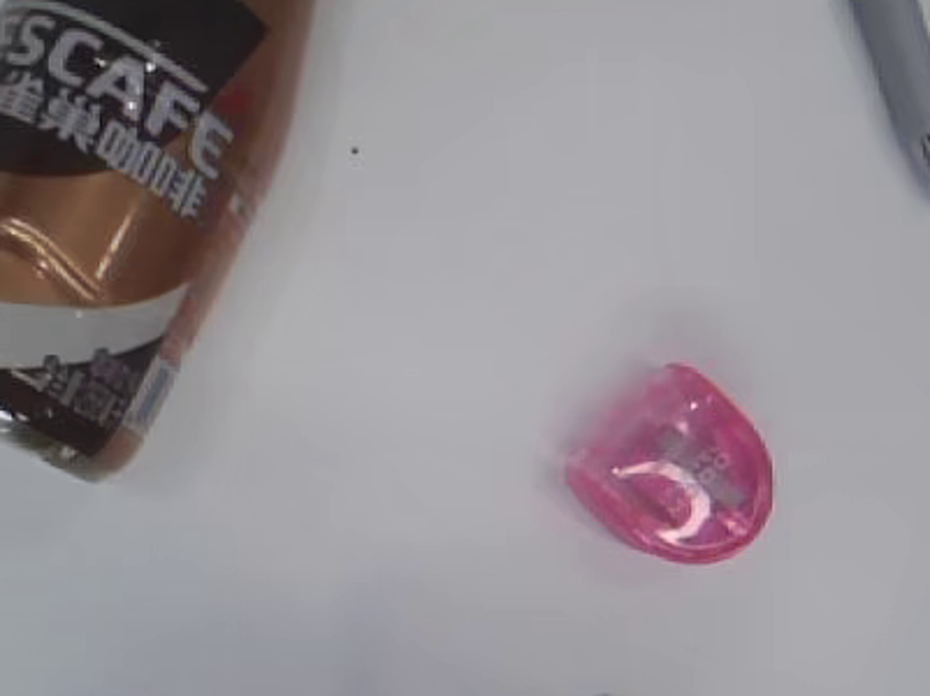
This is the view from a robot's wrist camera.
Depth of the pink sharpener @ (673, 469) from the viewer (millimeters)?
247 millimeters or so.
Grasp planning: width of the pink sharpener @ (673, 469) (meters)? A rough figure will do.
roughly 0.04 meters
